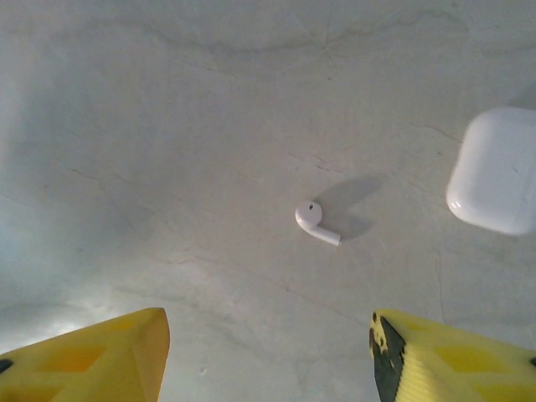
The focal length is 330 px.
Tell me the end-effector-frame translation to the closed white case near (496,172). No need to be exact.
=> Right by 109mm, up by 17mm and forward by 78mm
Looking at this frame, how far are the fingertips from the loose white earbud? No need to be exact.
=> 114mm
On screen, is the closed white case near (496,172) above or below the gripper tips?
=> Above
